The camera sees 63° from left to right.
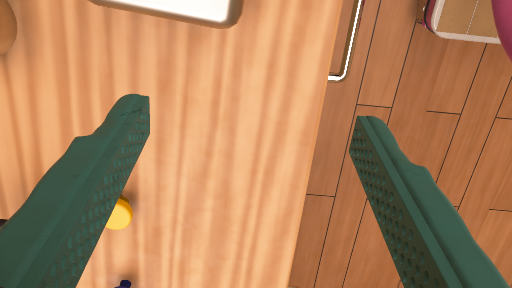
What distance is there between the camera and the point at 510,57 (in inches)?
36.19

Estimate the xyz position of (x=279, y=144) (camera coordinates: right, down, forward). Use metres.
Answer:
(0.031, 0.001, 0.552)

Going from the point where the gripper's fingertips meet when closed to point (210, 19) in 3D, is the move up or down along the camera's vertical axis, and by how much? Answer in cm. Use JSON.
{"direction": "up", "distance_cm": 9.6}

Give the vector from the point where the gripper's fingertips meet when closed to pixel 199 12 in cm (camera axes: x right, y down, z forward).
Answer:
(-4.5, -10.1, 17.9)

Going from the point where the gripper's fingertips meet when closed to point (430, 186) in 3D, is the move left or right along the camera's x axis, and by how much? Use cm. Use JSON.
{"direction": "right", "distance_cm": 5.2}

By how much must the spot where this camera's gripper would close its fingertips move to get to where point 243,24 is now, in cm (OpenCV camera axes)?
(-1.3, -12.8, 31.1)

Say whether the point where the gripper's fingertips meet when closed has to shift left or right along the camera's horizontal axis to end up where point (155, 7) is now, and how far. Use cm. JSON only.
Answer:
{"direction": "left", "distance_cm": 8.1}

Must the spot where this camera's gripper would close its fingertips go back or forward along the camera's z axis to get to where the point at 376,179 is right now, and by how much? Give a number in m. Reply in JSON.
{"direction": "back", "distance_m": 0.033}

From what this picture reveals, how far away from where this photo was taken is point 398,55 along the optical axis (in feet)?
4.712

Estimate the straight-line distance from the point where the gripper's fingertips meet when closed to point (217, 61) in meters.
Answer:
0.346

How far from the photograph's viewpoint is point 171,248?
25.03 inches

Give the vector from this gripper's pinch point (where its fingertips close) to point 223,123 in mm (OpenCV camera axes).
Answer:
(-40, -18, 370)

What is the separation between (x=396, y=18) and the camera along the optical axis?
1378mm

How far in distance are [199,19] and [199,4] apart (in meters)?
0.013

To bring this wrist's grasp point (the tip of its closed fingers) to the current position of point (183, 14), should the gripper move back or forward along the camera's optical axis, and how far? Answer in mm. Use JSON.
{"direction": "forward", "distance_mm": 181}

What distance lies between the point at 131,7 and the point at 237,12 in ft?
0.288

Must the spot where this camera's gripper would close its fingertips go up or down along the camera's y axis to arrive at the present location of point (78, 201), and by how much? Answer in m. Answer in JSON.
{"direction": "down", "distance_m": 0.022}

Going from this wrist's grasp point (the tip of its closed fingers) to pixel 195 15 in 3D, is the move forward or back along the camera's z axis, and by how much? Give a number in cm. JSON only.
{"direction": "forward", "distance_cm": 18.1}

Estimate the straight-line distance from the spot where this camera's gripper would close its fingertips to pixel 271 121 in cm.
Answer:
37.0
